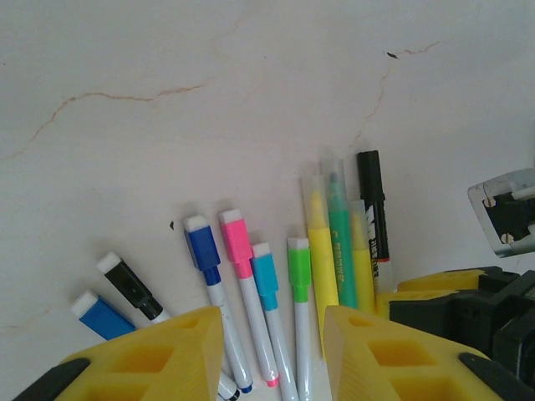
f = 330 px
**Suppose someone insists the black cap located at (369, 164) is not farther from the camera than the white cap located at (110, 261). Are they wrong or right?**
wrong

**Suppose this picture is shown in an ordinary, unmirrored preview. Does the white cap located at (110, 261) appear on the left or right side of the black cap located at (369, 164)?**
left

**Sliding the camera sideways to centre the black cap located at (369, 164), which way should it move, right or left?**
right

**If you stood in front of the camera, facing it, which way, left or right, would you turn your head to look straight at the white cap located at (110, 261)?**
right

